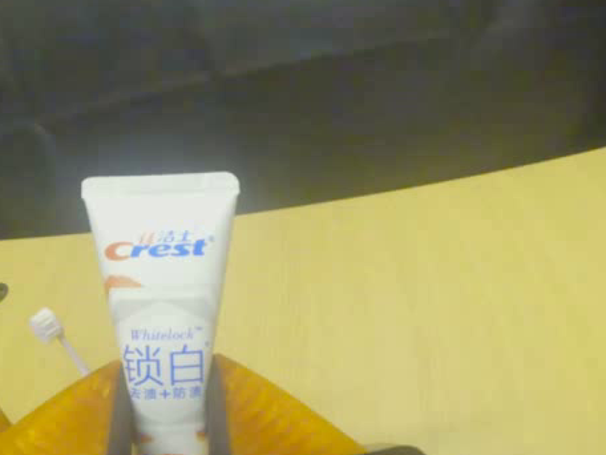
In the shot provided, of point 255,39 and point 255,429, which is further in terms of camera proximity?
point 255,39

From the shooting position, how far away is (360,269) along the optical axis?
43.0 cm

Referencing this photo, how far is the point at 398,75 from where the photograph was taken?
50.9cm

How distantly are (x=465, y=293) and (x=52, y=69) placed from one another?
24.33 inches

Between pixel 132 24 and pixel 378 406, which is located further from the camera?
pixel 132 24

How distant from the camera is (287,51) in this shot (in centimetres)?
49.8

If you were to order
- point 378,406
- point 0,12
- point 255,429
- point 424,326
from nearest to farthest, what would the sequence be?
point 255,429 < point 378,406 < point 424,326 < point 0,12

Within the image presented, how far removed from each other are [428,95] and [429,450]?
0.450m

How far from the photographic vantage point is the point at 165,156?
23.02 inches

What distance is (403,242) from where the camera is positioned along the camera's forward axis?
0.452 m

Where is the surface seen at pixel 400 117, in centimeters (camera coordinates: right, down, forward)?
(13.5, -15.5, 54.1)

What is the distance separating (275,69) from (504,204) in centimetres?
34.0

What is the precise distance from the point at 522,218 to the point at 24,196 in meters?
0.747

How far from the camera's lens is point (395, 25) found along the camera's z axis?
473 millimetres

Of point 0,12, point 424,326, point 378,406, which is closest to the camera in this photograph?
point 378,406

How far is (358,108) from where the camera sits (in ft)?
1.762

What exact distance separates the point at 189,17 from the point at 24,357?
0.501 m

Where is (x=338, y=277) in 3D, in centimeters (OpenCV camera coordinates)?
(3.7, 5.6, 42.6)

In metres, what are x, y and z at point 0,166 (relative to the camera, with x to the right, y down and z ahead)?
(-0.504, -0.108, 0.584)

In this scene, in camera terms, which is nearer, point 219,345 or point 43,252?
point 219,345

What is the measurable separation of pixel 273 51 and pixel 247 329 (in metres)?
0.373

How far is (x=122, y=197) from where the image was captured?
0.091 meters

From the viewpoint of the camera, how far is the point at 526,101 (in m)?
0.512
